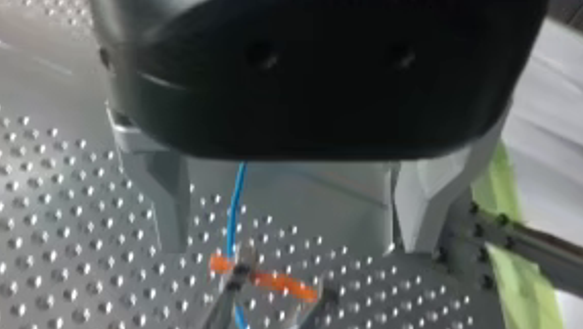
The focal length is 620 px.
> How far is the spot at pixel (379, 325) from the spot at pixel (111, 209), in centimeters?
19.0 centimeters
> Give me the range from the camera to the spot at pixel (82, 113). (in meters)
0.444 meters
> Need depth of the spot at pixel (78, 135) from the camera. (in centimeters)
42.4 centimeters
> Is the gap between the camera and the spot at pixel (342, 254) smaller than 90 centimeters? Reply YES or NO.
YES
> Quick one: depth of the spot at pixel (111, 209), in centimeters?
38.7 centimeters
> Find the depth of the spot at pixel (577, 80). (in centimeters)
99.9 centimeters
